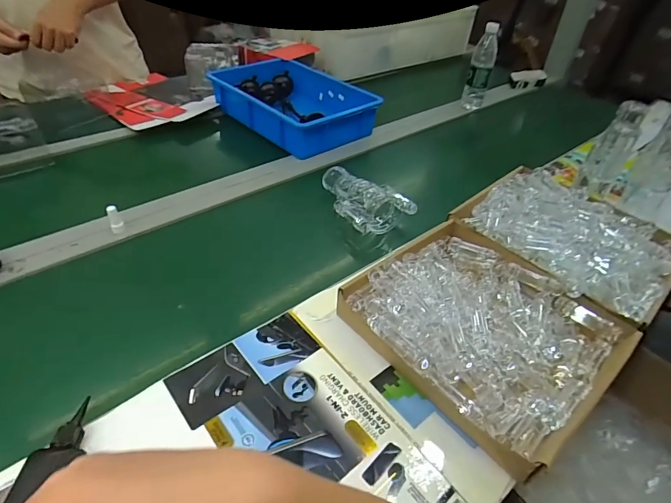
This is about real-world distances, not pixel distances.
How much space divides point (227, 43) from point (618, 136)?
1.11 metres

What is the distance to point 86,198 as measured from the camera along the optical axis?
0.92m

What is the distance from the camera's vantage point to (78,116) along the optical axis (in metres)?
1.03

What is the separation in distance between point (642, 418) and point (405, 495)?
553 millimetres

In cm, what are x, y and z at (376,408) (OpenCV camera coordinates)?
(4.9, 18.8, 47.9)

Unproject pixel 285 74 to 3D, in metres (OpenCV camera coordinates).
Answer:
(-0.148, -0.522, 1.178)

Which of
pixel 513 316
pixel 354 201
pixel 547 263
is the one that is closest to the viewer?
pixel 513 316

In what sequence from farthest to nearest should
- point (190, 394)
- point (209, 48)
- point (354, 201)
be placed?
point (209, 48)
point (354, 201)
point (190, 394)

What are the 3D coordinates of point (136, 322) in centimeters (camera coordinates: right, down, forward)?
(-43.1, 15.4, 86.6)

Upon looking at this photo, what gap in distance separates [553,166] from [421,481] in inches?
33.36

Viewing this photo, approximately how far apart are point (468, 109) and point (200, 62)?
0.83 metres

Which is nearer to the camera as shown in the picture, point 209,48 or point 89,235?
point 89,235

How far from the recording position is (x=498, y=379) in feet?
1.59

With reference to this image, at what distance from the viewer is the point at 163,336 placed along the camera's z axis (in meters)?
0.89

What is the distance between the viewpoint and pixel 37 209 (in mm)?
868

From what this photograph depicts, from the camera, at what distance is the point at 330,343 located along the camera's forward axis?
547 mm

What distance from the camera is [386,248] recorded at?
73.3cm

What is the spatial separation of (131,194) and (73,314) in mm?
326

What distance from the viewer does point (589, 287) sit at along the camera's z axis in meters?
0.57

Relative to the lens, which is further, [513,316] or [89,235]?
[89,235]

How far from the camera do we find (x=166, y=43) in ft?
4.43

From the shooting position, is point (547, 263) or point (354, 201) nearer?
point (547, 263)

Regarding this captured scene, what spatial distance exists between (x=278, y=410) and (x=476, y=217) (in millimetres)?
482
